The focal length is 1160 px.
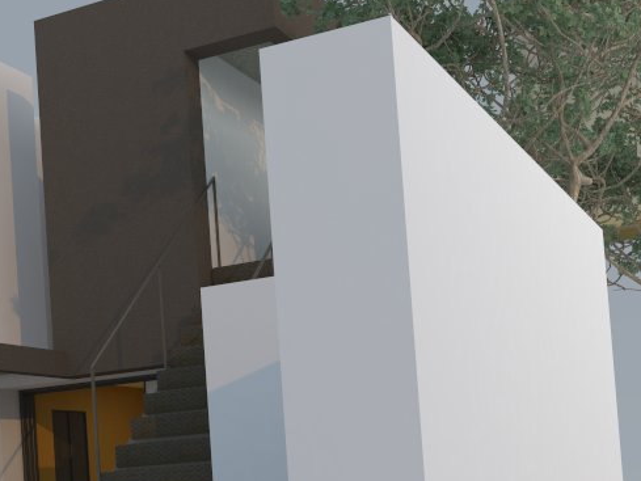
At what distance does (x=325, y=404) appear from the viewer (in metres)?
3.92

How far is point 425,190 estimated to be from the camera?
4176 mm

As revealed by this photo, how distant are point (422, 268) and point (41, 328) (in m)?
9.96

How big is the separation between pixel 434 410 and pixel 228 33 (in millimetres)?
8102

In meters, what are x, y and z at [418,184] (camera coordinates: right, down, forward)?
(0.33, -0.19, 4.11)

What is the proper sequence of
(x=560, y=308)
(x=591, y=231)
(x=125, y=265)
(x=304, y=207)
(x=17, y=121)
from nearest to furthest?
(x=304, y=207)
(x=560, y=308)
(x=591, y=231)
(x=125, y=265)
(x=17, y=121)

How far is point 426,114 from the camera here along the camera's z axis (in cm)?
432

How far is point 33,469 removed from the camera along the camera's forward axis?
12.6 meters

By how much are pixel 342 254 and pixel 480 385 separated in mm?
933

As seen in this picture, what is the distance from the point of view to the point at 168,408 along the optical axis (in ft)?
32.0

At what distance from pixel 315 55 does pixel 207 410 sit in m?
5.64

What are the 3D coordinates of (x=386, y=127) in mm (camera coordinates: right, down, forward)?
(214, -366, 4001)

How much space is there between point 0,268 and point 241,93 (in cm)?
326

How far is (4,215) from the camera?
13.0m

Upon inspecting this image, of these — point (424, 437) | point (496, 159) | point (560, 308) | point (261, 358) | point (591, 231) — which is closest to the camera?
point (424, 437)

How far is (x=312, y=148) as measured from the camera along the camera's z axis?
4093mm

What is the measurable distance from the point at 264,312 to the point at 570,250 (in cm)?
261

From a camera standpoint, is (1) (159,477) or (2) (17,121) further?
(2) (17,121)

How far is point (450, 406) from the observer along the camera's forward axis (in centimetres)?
412

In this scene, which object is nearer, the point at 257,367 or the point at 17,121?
the point at 257,367

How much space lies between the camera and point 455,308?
4.35 meters

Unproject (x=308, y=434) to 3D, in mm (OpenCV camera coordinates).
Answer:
(-36, 657, 3922)
